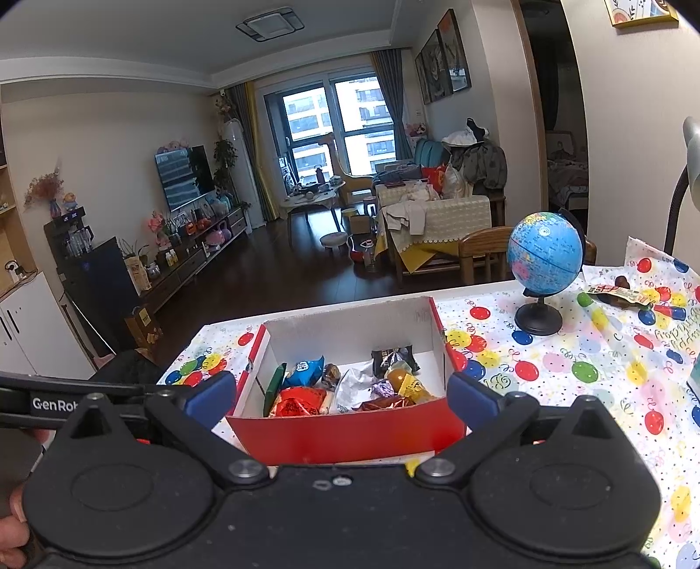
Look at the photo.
* **Euclidean the surface at 570,73–the surface at 286,157:** 4.68 metres
* **est. distance the surface at 305,166 to the surface at 599,464:** 5.37 metres
* **the surface at 286,157 depth:** 4.82 metres
